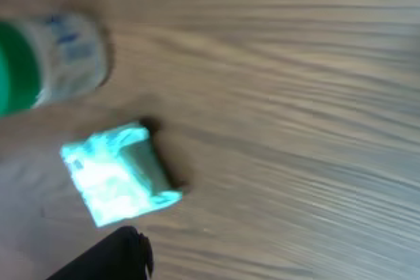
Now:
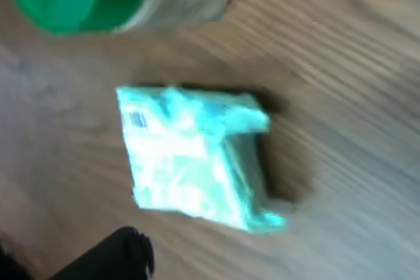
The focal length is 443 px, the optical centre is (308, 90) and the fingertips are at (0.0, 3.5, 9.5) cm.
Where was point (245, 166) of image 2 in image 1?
[142, 165]
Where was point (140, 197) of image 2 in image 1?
[96, 219]
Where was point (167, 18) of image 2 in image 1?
[64, 90]
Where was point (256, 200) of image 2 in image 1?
[156, 186]
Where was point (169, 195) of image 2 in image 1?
[112, 208]
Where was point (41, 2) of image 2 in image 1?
out of view
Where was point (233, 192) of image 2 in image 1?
[137, 184]
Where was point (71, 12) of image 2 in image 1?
out of view
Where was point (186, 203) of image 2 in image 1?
[124, 209]
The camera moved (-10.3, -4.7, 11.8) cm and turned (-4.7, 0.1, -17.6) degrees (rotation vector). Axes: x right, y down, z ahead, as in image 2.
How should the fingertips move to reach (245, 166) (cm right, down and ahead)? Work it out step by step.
In image 1: (142, 165)
Lens distortion: small
With the camera's turn undone = (142, 165) rotated by (4.7, -0.1, 17.6) degrees = (133, 75)
Shift in x = 133 - 245 = -112 px
Pixels from centre = 133 - 308 = -175 px
Depth = (focal length * move right - pixels from centre * move ahead) / shift = (443 * (-10.3) - (-175) * 11.8) / (-112) = (-4562.9 - (-2065)) / (-112) = -2497.9 / (-112) = 22.3 cm
Right of the camera = (x - centre x) * depth / focal length = (245 - 308) * 22.3 / 443 = -3.2 cm
Down from the camera = (y - centre y) * depth / focal length = (166 - 90) * 22.3 / 443 = 3.8 cm
Offset = (right, down, depth) - fingertips = (-3.2, 3.8, 22.3) - (0.0, 3.5, 9.5) = (-3.2, 0.3, 12.8) cm
Would closing now pinch that exact spot? no
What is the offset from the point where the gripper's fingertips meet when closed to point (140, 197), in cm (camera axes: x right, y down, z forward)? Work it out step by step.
In image 1: (96, 219)
Lens distortion: small
With the camera's turn undone = (96, 219) rotated by (4.7, -0.1, 17.6) degrees = (75, 112)
Shift in y = 112 - 197 = -85 px
Pixels from centre = 112 - 90 = 22 px
Depth = (focal length * move down - pixels from centre * move ahead) / shift = (443 * (-4.7) - 22 * 11.8) / (-85) = (-2082.1 - 259.6) / (-85) = -2341.7 / (-85) = 27.5 cm
Right of the camera = (x - centre x) * depth / focal length = (140 - 308) * 27.5 / 443 = -10.4 cm
Down from the camera = (y - centre y) * depth / focal length = (197 - 90) * 27.5 / 443 = 6.6 cm
Offset = (right, down, depth) - fingertips = (-10.4, 6.6, 27.5) - (0.0, 3.5, 9.5) = (-10.4, 3.1, 18.0) cm
Would closing now pinch that exact spot? no
